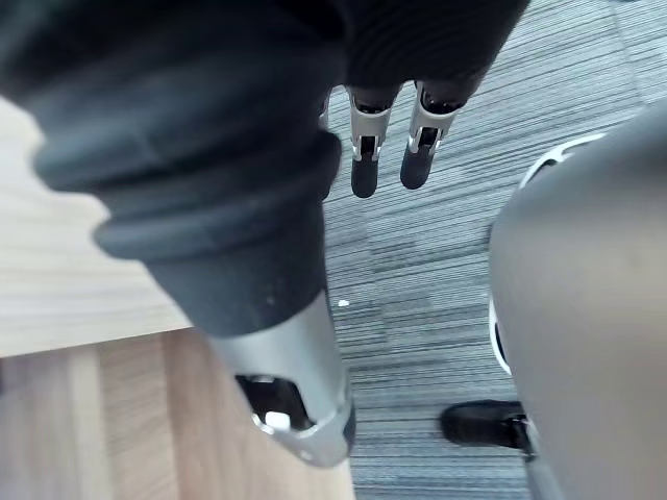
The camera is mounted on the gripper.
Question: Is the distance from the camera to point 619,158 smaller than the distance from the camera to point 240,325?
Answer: no

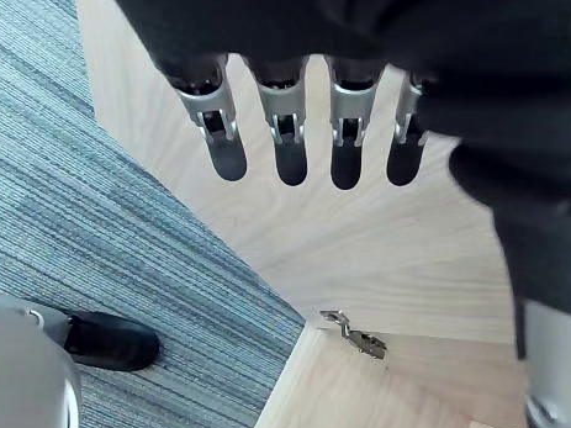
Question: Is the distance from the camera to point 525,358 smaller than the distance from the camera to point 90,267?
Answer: yes

